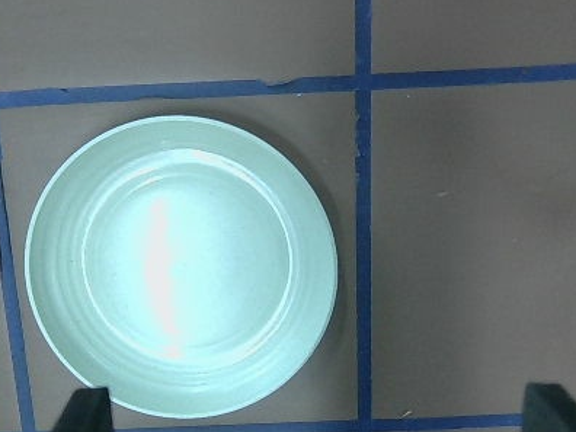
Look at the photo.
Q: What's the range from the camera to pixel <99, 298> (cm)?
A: 44.7 cm
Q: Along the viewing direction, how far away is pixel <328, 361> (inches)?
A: 18.4 in
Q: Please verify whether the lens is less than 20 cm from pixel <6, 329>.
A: No
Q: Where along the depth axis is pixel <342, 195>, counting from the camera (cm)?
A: 44.5 cm
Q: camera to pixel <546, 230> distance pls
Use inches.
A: 17.8 in
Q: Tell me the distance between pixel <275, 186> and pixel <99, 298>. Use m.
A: 0.139 m
